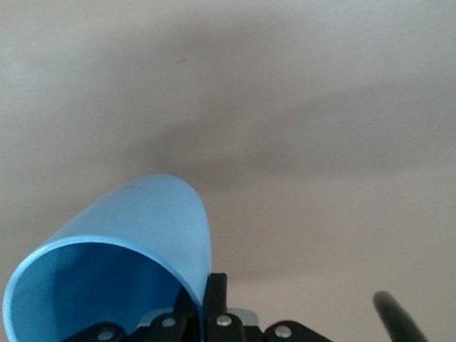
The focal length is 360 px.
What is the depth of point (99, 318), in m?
0.19
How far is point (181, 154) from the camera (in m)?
0.33
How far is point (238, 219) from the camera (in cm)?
34.9
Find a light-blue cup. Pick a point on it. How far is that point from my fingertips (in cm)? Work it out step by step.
Where the fingertips would meet: pixel (205, 289), depth ~ 16.4 cm
Light-blue cup: pixel (119, 263), depth ~ 21.6 cm
Ahead = object depth - fingertip depth = 21.6 - 16.4 = 5.2 cm
Right of the fingertips ~ -5.6 cm
Down from the fingertips ~ 0.3 cm
Distance = sqrt(ahead**2 + right**2 + down**2) = sqrt(5.2**2 + (-5.6)**2 + 0.3**2) = 7.6 cm
